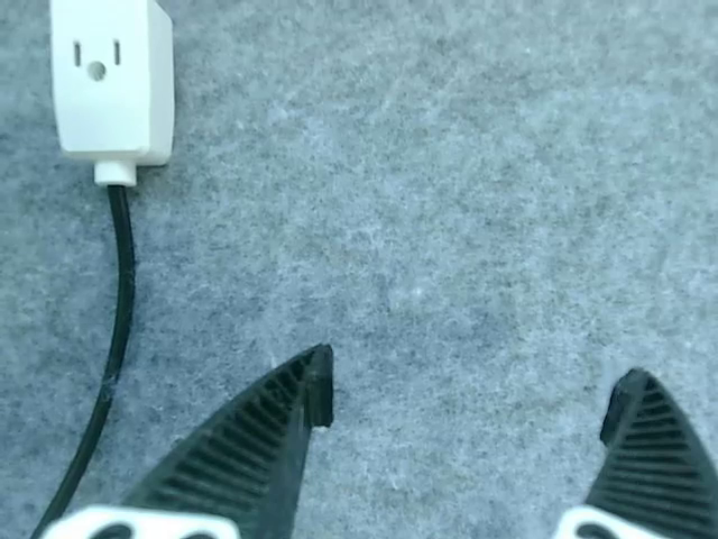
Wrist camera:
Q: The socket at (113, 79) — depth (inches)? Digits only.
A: 5.8
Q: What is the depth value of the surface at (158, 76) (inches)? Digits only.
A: 6.0
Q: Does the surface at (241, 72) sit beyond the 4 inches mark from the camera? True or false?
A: True
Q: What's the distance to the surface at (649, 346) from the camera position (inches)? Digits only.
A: 5.9
